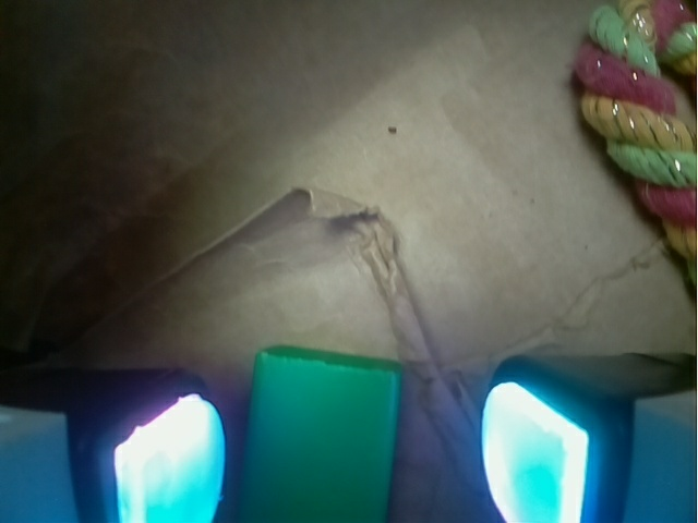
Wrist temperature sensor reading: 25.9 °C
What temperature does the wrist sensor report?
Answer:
25.9 °C
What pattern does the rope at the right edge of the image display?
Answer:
The rope displays twisted strands in alternating pink, green and yellow.
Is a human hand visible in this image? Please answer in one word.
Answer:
No
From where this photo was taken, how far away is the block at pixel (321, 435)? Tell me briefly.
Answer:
I'd estimate 7.2 cm.
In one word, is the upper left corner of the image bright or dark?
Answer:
Dark
